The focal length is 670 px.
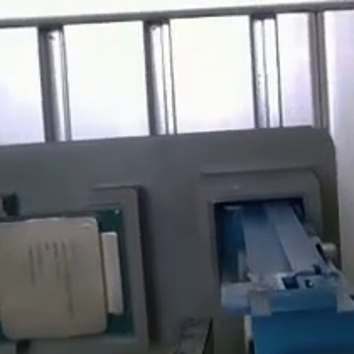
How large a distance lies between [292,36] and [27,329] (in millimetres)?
141

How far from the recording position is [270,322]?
133mm

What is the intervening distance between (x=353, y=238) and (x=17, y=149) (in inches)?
4.98

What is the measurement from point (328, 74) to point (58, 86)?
0.101m

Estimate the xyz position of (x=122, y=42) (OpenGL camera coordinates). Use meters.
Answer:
(-0.020, 0.050, -0.249)

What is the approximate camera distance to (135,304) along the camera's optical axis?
0.240 meters

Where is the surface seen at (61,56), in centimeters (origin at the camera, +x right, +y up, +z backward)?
(-4.2, 4.5, -25.4)

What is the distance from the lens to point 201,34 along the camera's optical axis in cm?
24.6

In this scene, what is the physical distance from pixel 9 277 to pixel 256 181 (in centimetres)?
9.2

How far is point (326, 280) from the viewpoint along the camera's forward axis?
0.152 m

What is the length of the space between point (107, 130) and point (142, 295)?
0.203 ft

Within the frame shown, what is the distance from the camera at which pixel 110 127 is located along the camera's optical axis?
0.252m

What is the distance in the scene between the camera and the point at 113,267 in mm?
237

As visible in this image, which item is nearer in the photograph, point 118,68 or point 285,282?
point 285,282

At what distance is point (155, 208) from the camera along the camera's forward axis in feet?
0.797

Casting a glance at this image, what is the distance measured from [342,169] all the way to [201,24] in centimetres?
7.5

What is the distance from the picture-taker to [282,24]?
243 mm

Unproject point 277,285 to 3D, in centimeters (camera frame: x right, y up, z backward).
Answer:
(2.3, -2.5, -15.3)

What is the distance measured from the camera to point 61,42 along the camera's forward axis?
25.3cm
